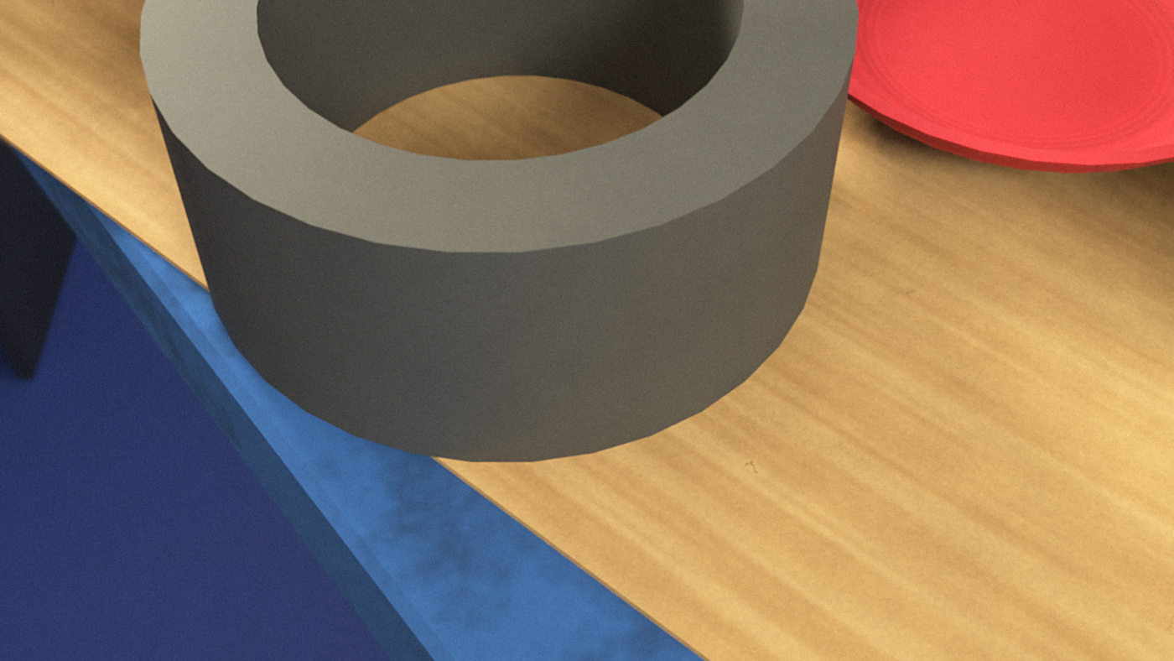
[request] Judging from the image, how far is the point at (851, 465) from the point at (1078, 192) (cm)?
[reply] 7.8
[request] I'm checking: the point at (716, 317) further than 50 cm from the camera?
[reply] no
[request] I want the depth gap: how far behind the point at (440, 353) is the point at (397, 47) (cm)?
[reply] 6.6
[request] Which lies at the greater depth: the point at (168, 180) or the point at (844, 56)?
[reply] point at (168, 180)
